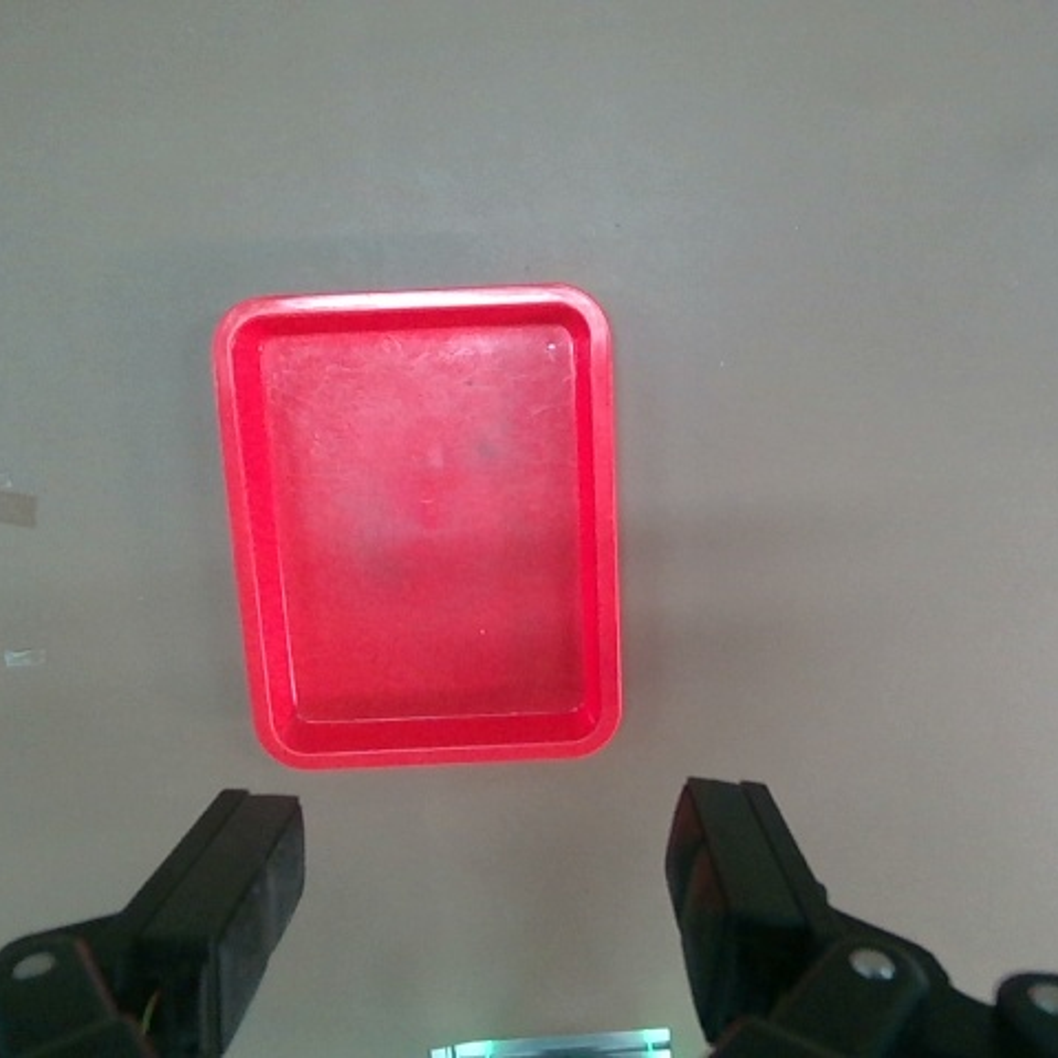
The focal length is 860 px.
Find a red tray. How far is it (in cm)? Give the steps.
Position in the image: (422, 439)
Edge pixels: (410, 294), (429, 761)
Size in pixels = sqrt((429 - 410)**2 + (761 - 294)**2) = 467 px
Physical size ~ 32.9 cm
Depth = focal length * physical size / size in pixels = 860 * 32.9 / 467 = 60.6 cm
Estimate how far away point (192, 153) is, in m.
0.57
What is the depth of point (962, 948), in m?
0.69
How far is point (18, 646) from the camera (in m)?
0.63
